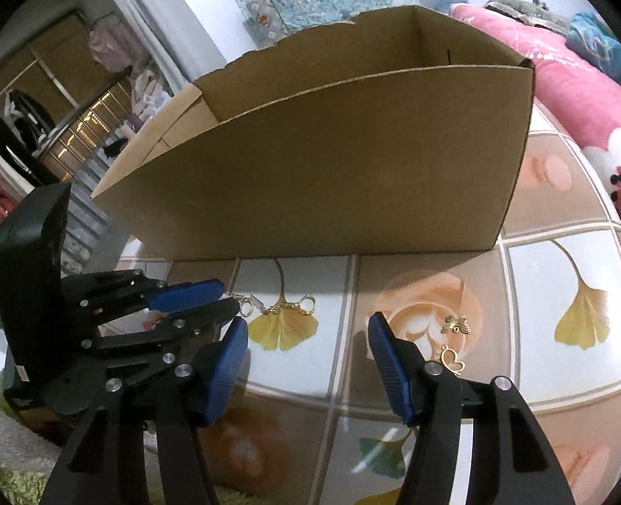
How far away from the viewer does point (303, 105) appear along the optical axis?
0.243ft

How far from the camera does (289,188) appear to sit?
0.12 meters

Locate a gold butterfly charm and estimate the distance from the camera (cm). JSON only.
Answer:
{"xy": [456, 325], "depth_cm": 11.7}

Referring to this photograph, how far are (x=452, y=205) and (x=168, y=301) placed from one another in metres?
0.18

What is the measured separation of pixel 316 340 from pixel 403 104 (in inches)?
5.07

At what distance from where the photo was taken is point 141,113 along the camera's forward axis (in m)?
1.34

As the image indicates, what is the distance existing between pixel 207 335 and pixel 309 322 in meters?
0.07

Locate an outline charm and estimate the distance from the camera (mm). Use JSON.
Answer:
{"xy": [452, 360], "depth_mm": 108}

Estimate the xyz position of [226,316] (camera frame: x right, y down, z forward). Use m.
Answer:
(-0.058, 0.044, 0.166)

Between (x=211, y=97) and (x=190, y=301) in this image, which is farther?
(x=211, y=97)

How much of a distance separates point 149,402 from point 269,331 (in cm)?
10.5

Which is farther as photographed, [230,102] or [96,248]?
[96,248]

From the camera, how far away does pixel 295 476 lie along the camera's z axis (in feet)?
0.34

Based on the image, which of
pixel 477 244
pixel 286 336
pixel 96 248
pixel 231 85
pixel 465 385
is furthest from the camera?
pixel 96 248

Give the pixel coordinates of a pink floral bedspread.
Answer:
(590, 100)

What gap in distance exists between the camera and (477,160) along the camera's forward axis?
0.256 ft

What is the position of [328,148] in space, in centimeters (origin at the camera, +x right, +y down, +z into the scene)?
(0.7, -3.9, 9.0)

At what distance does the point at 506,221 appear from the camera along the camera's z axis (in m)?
0.13

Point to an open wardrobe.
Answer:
[60, 121]

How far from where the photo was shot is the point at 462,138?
72 mm

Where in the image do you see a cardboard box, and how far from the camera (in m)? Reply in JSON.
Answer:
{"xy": [330, 162], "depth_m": 0.097}

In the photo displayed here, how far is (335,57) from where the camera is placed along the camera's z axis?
219 mm
